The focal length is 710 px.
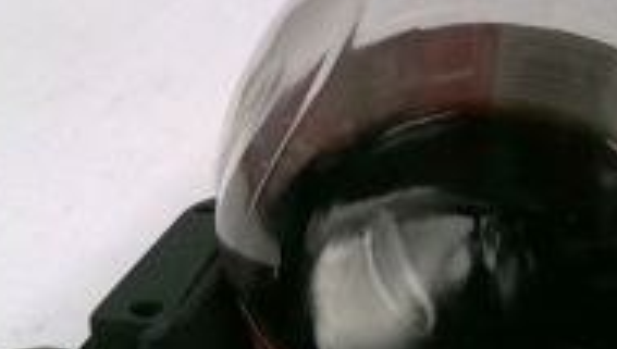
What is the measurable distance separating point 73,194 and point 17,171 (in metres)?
0.024

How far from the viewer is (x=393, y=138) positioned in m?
0.068

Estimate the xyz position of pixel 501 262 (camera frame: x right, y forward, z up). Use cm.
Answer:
(1.8, 6.4, -0.8)

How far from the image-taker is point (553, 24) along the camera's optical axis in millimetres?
61

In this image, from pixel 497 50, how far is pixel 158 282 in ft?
0.159

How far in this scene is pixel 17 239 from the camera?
0.835 feet

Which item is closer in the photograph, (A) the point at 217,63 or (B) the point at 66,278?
(B) the point at 66,278

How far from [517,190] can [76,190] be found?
226 mm

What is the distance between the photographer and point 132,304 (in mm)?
83

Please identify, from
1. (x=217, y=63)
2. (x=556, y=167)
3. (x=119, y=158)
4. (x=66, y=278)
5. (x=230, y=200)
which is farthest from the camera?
(x=217, y=63)

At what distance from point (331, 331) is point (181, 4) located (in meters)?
0.286

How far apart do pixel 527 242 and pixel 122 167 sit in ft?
0.745

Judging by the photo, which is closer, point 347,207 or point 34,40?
point 347,207

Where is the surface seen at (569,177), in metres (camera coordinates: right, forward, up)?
(0.024, 0.063, 0.000)

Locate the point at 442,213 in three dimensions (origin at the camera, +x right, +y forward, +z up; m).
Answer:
(0.013, 0.065, -0.004)

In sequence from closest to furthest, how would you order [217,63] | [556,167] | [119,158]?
1. [556,167]
2. [119,158]
3. [217,63]

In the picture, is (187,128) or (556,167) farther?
(187,128)

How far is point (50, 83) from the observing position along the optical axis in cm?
30.6

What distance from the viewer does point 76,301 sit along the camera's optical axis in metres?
0.236

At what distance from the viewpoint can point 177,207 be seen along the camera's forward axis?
0.259 meters

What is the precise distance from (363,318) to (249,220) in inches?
0.72

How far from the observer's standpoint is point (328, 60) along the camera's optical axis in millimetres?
72

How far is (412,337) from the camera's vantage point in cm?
6.6
